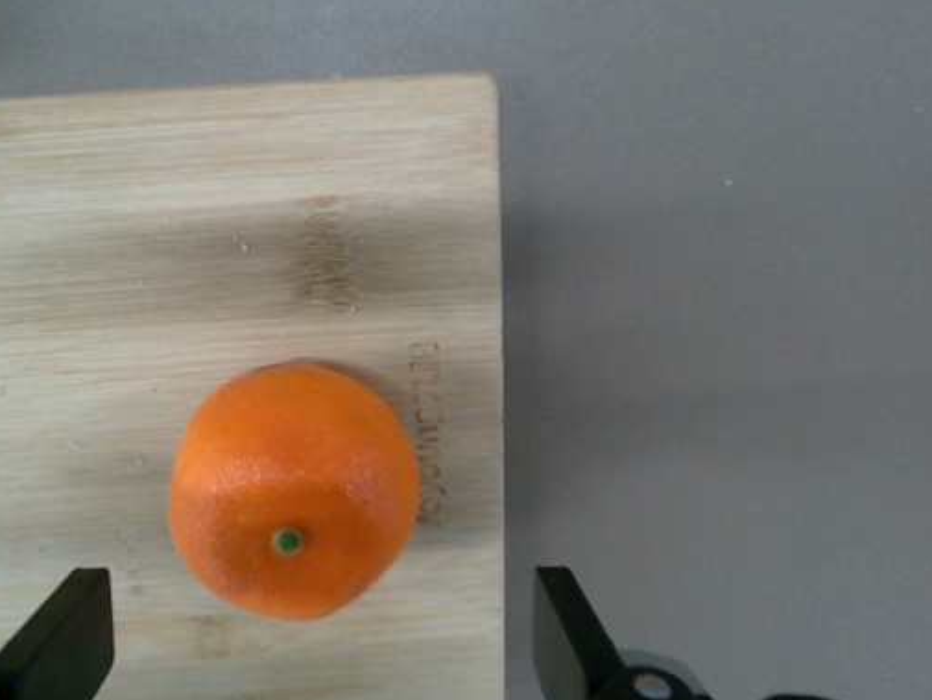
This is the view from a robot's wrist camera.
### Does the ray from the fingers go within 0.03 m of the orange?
yes

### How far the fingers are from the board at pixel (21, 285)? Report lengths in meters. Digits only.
0.138

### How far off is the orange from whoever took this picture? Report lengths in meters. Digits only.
0.189

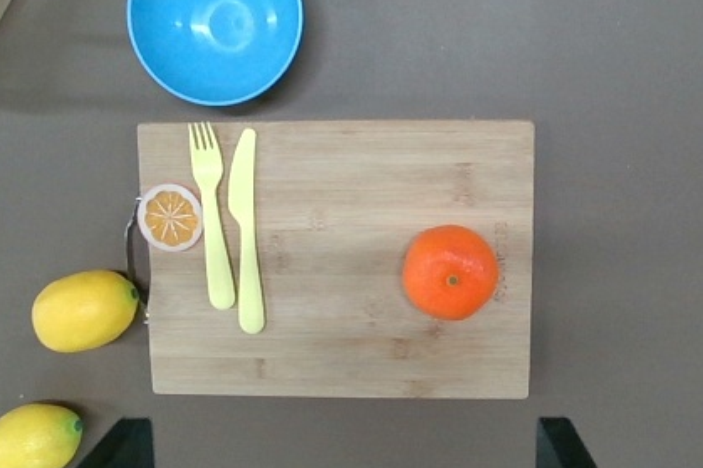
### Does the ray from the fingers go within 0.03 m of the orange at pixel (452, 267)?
no

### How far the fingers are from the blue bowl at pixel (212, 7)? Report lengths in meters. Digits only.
0.434

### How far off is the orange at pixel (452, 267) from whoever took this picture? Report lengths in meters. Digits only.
0.488

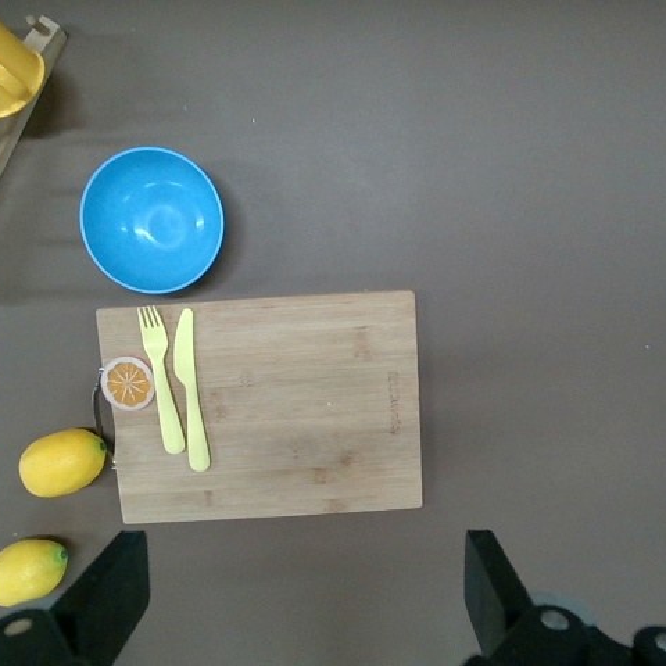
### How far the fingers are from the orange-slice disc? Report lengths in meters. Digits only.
0.448

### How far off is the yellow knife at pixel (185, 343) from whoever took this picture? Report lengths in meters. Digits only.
0.554

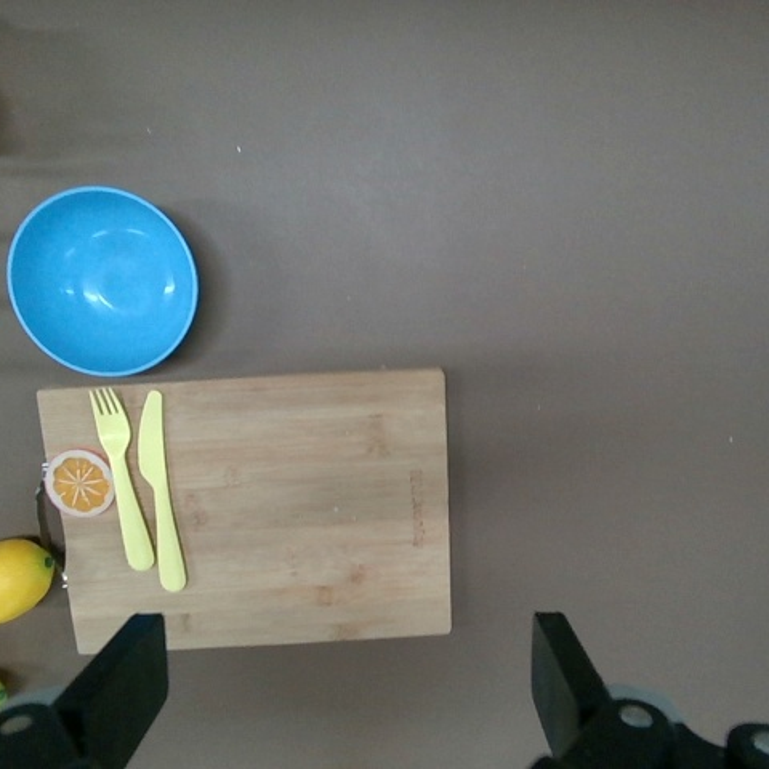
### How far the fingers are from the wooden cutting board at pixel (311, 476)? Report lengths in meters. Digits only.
0.358

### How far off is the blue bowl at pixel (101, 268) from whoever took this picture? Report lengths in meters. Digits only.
0.475

